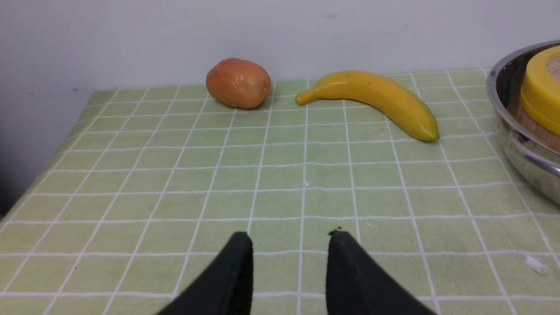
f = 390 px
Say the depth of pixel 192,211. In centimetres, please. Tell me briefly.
Approximately 34.7 centimetres.
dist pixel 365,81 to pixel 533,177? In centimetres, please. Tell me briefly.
Roughly 20.3 centimetres in a straight line.
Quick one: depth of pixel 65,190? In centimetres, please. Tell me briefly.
Its depth is about 38.9 centimetres.
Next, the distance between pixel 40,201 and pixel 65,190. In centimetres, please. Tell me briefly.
That's roughly 2.3 centimetres.
